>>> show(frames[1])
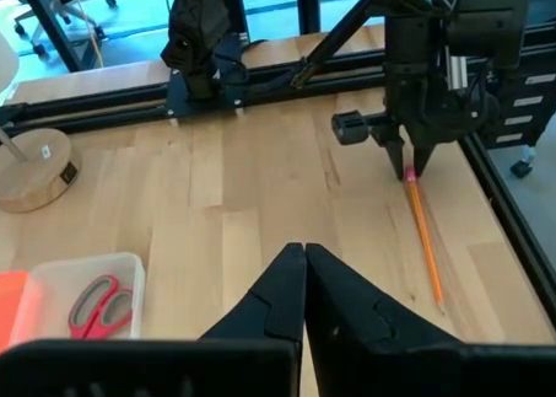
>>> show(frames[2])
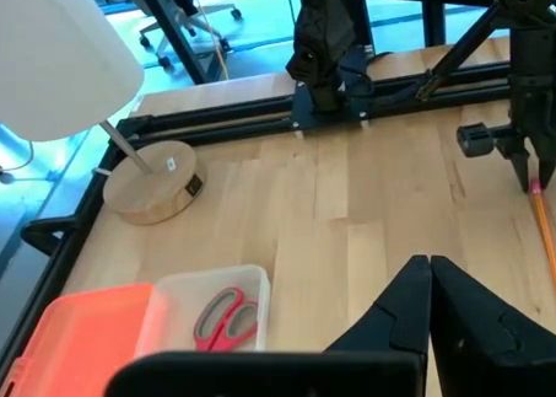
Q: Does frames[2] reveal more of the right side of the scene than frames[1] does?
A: no
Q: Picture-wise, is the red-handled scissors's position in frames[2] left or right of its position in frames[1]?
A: right
